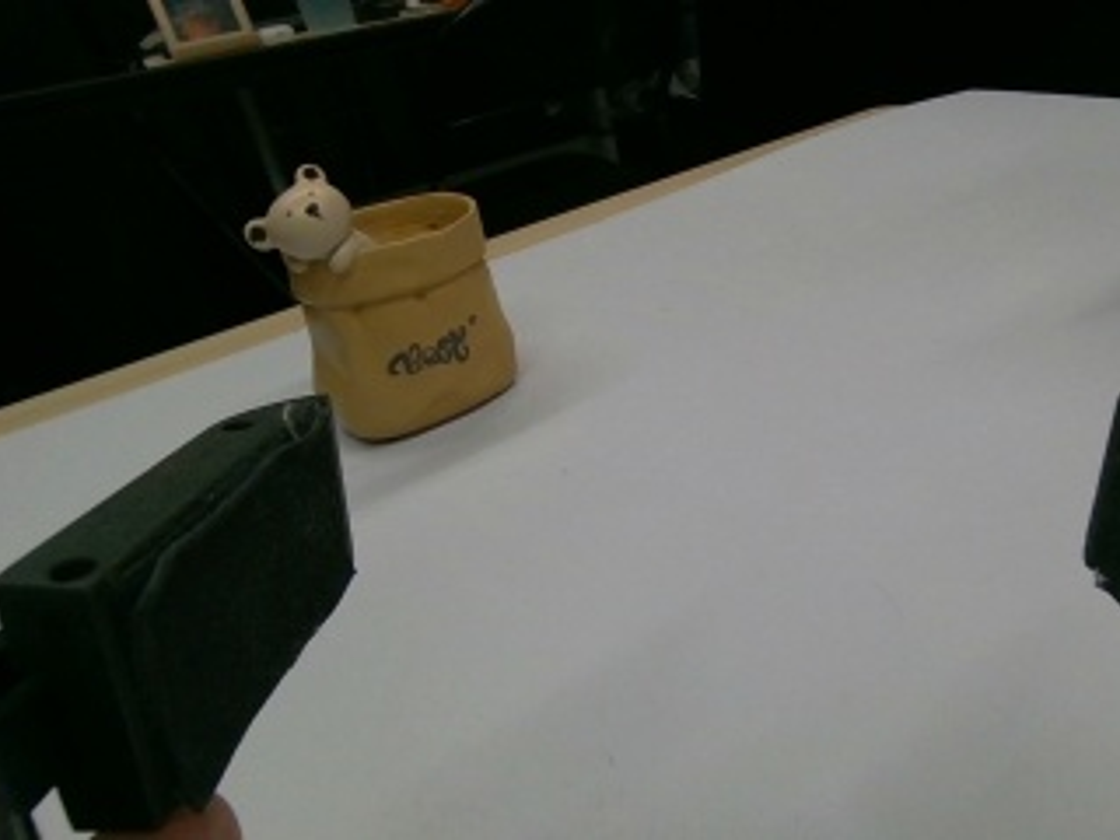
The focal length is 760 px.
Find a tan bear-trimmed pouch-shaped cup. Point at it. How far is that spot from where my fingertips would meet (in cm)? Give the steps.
Where the fingertips would meet: pixel (732, 433), depth ≈ 11.2 cm
Tan bear-trimmed pouch-shaped cup: pixel (407, 323), depth ≈ 28.7 cm
Ahead = object depth − fingertip depth = 28.7 − 11.2 = 17.5 cm
Right of the fingertips ≈ -10.7 cm
Down from the fingertips ≈ -3.9 cm
Total distance = √(ahead² + right² + down²) = √(17.5² + (-10.7)² + (-3.9)²) = 20.9 cm
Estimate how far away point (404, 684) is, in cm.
20.2
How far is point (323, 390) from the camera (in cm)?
30.4
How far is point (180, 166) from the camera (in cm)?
158.7
